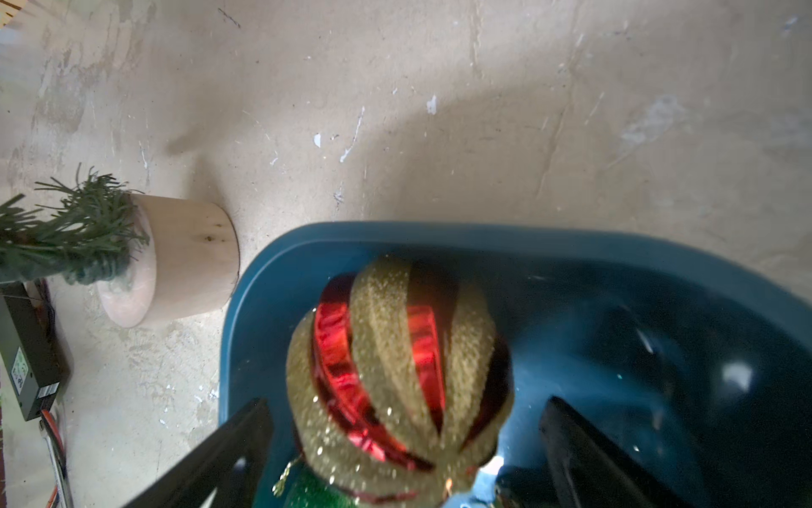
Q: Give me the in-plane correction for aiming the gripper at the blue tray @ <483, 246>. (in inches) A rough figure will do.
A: 1 right, then 2 up
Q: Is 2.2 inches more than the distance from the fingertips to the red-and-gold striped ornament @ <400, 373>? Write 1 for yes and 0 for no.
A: 1
